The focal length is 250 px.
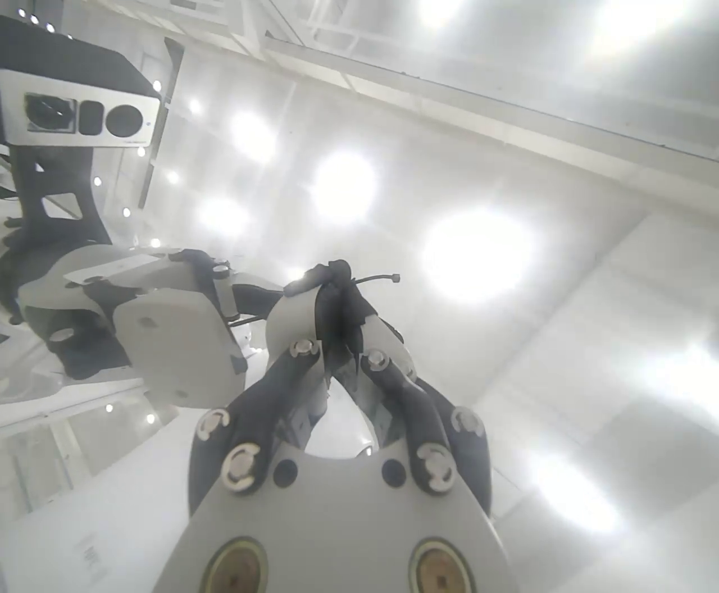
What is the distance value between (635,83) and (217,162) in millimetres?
6027

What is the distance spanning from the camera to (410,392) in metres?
0.078

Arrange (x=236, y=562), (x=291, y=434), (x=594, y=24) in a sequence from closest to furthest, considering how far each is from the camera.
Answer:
1. (x=236, y=562)
2. (x=291, y=434)
3. (x=594, y=24)

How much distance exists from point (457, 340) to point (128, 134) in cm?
538.1

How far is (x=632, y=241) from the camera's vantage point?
3712 millimetres

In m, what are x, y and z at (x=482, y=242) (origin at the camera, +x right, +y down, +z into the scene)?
(2.449, -0.922, 4.473)

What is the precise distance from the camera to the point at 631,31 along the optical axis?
2.870 meters

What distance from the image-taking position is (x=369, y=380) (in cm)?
8.6

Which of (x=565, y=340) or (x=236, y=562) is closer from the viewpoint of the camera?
(x=236, y=562)

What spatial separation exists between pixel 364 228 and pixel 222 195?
2717mm

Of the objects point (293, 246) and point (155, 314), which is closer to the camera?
point (155, 314)

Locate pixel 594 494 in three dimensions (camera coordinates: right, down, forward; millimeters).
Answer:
(3381, 2716, 3401)

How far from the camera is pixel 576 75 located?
324.4cm

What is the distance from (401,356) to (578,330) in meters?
5.579

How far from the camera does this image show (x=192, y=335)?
0.107m

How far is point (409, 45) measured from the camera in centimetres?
395.4

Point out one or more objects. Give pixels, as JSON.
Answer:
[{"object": "zip tie", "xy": [377, 278]}]

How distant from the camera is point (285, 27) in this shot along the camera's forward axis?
4.131 m
